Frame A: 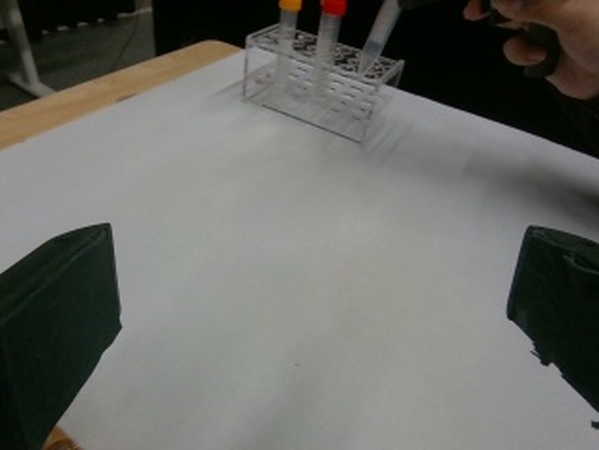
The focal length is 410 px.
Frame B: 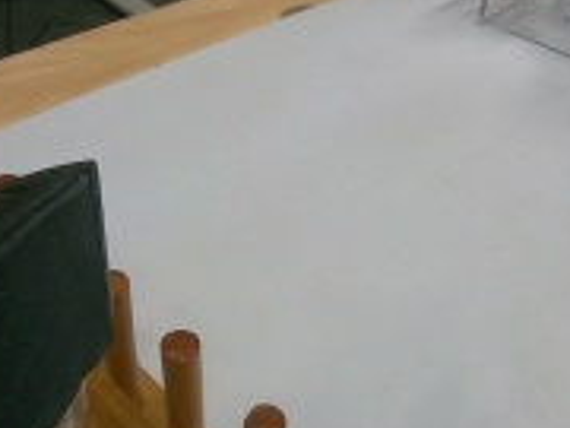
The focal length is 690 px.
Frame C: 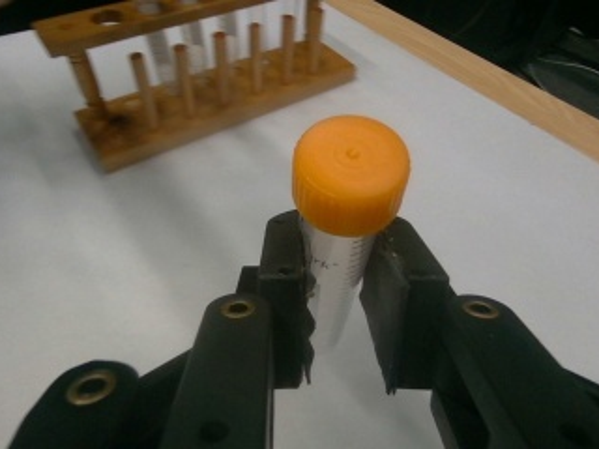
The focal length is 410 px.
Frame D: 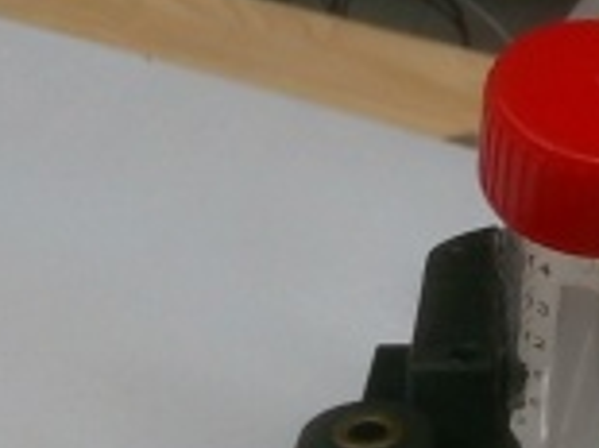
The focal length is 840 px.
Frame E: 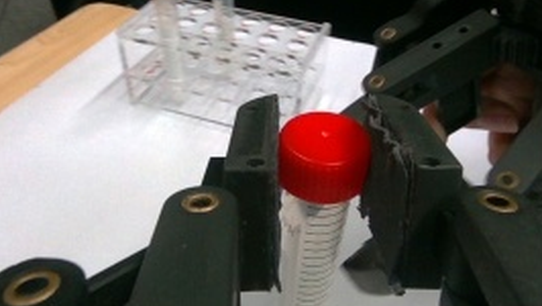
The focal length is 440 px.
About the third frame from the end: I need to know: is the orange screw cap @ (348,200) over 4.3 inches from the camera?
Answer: Nope
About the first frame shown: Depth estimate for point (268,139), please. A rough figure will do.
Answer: 17 inches
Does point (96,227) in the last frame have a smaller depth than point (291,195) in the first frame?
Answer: Yep
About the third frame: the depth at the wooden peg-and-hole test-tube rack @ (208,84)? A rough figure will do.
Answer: 14 inches
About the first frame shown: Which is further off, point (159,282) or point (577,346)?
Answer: Point (159,282)
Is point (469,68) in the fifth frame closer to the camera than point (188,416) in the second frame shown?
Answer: Yep
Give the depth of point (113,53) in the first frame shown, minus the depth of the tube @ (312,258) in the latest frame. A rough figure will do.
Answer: 74 inches
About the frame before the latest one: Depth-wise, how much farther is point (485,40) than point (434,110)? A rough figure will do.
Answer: 46 inches
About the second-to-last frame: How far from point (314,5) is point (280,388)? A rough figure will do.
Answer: 59 inches
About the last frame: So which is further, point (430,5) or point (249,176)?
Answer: Point (430,5)
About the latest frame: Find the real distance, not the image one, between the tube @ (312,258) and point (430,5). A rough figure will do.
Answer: 4 inches
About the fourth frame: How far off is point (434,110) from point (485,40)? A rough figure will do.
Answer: 49 inches
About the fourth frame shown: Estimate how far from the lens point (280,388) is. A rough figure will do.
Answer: 10 inches
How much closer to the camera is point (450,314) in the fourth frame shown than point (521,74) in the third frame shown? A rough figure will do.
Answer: 60 inches
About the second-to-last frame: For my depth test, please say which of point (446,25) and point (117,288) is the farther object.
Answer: Point (446,25)
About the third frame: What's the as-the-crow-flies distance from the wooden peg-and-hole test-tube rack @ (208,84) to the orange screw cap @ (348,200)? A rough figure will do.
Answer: 13 inches
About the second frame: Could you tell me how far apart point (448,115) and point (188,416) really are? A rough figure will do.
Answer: 10 inches
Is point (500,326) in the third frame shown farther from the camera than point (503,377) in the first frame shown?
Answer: Nope
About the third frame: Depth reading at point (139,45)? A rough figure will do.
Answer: 16 inches
